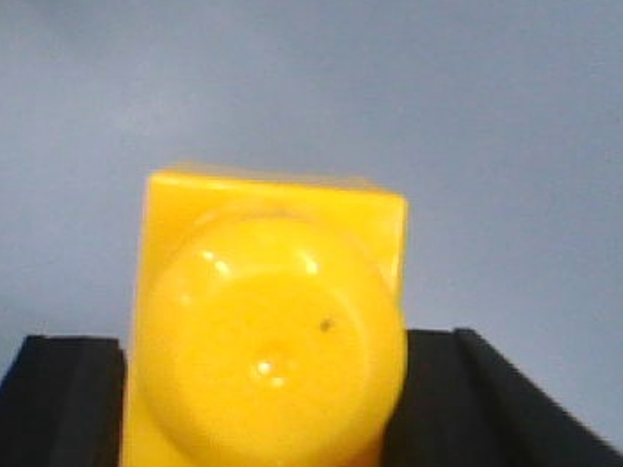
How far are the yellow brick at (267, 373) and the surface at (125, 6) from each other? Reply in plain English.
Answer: Approximately 104.9 centimeters.
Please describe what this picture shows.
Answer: A glossy yellow block-like object with a rounded stud facing the camera is seen between two dark gripper fingers, against a plain blue-grey background.
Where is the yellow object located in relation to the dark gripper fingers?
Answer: The yellow object is between the two dark gripper fingers.
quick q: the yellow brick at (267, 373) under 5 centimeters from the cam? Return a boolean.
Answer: False
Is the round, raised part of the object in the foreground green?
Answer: No, it is yellow.
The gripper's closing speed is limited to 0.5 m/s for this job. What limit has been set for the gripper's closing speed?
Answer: The closing speed is limited to 0.5 m/s.
